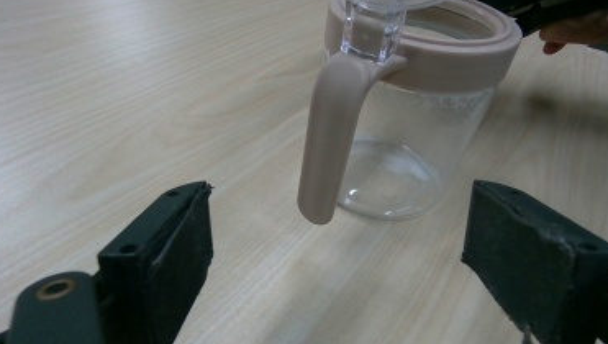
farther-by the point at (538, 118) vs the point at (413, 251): 11.0cm
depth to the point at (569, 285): 6.3cm
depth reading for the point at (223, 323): 13.9cm
